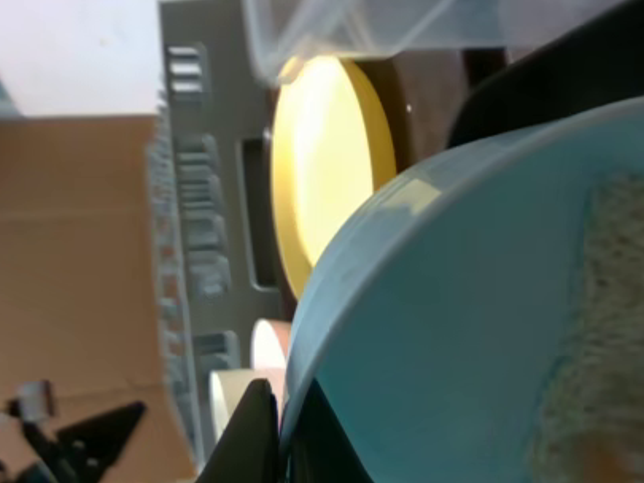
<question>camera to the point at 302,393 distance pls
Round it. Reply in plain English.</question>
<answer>The point at 302,393 lies at roughly 3 inches from the camera.</answer>
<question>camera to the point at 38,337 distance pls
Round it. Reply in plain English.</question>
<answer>The point at 38,337 lies at roughly 39 inches from the camera.</answer>
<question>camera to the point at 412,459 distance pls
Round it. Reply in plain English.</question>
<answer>The point at 412,459 lies at roughly 6 inches from the camera.</answer>
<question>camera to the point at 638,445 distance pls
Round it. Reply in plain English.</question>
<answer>The point at 638,445 lies at roughly 6 inches from the camera.</answer>
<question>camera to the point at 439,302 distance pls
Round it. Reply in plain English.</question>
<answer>The point at 439,302 lies at roughly 5 inches from the camera.</answer>
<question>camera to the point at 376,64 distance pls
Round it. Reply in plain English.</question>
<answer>The point at 376,64 lies at roughly 11 inches from the camera.</answer>
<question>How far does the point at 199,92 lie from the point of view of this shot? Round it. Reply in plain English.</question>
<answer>The camera is separated from the point at 199,92 by 19 inches.</answer>
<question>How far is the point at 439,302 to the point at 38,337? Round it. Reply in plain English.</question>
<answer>The distance separating the point at 439,302 and the point at 38,337 is roughly 42 inches.</answer>
